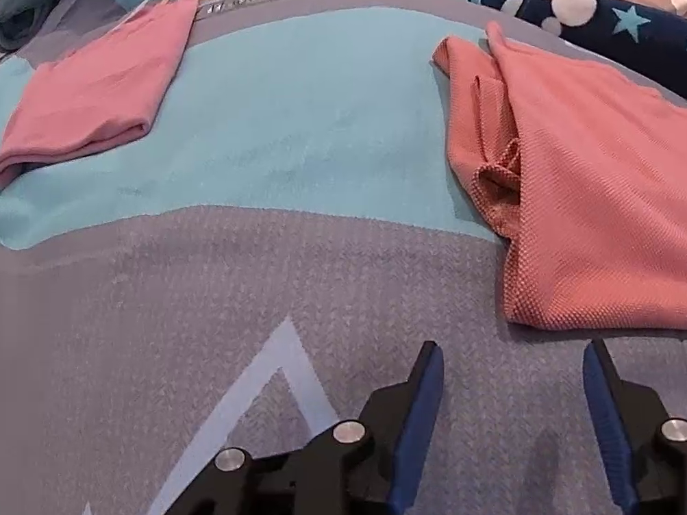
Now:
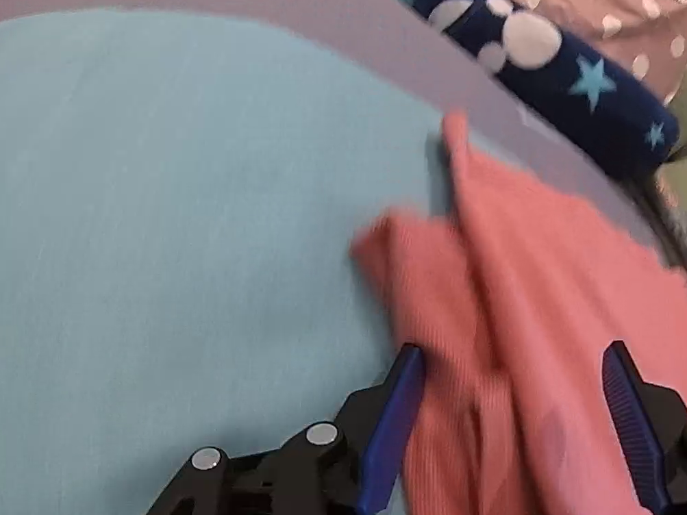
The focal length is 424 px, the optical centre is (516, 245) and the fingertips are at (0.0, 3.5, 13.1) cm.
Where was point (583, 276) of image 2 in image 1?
[603, 94]
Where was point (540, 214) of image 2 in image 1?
[561, 65]
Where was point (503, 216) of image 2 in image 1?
[525, 57]
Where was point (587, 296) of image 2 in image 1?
[609, 104]
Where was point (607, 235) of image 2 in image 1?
[631, 86]
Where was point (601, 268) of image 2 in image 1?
[622, 96]
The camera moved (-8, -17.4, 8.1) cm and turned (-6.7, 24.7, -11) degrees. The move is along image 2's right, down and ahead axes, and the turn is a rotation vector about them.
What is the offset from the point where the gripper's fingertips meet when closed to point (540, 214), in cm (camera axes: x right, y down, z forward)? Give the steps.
Match in image 1: (561, 65)
Lens distortion: too large to triangulate
Depth ≈ 21.6 cm
Right of the camera = (x - centre x) * depth / focal length = (540 - 516) * 21.6 / 424 = 1.2 cm
Down from the camera = (y - centre y) * depth / focal length = (214 - 245) * 21.6 / 424 = -1.6 cm
Offset = (right, down, depth) - fingertips = (1.2, -1.6, 21.6) - (0.0, 3.5, 13.1) = (1.2, -5.1, 8.5) cm
Between the fingers? no
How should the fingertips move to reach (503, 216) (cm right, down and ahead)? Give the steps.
Match in image 1: (525, 57)
Lens distortion: too large to triangulate
Depth ≈ 18.1 cm
Right of the camera = (x - centre x) * depth / focal length = (503 - 516) * 18.1 / 424 = -0.6 cm
Down from the camera = (y - centre y) * depth / focal length = (216 - 245) * 18.1 / 424 = -1.2 cm
Offset = (right, down, depth) - fingertips = (-0.6, -1.2, 18.1) - (0.0, 3.5, 13.1) = (-0.6, -4.7, 5.0) cm
Between the fingers? no
